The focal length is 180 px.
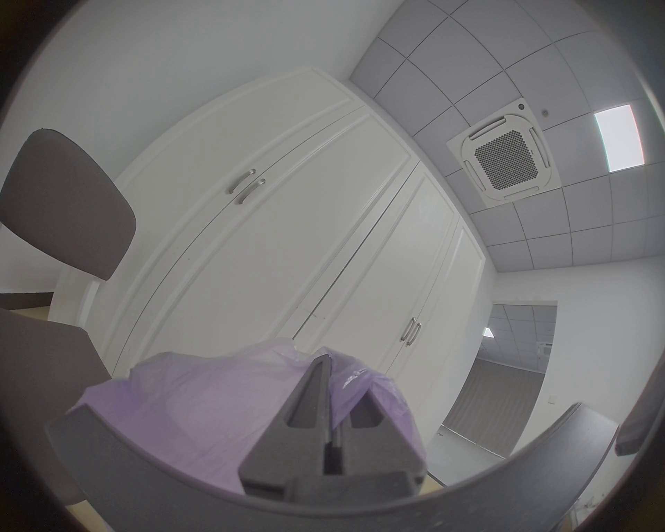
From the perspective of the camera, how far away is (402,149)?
746 millimetres

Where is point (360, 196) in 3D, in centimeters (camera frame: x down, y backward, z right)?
(-25.6, -62.9, 10.4)

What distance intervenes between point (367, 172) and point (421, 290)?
537 mm

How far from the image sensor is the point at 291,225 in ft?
1.74

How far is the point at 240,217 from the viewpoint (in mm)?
474

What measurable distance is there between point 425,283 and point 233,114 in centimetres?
101.5

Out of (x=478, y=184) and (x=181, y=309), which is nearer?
(x=181, y=309)

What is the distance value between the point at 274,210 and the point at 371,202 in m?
0.36

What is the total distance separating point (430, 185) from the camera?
79.6 cm

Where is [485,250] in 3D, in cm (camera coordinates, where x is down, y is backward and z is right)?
(-22.6, -202.5, 212.8)

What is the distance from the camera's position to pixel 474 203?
5.679 ft

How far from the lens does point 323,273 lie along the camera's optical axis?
21.91 inches

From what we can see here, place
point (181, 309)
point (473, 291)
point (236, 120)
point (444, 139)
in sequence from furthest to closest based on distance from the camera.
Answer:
point (444, 139), point (473, 291), point (236, 120), point (181, 309)

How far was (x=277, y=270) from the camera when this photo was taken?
505 mm

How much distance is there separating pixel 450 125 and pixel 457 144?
194 mm

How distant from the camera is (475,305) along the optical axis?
181.4 cm

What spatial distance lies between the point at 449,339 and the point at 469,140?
1.75 m

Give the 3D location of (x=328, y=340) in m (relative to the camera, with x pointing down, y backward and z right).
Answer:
(0.236, -0.547, -0.013)

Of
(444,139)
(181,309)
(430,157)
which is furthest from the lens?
(430,157)

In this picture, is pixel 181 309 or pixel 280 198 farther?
pixel 280 198

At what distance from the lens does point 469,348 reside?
180.1 centimetres

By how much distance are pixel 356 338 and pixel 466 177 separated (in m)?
2.11

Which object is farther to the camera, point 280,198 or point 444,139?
point 444,139
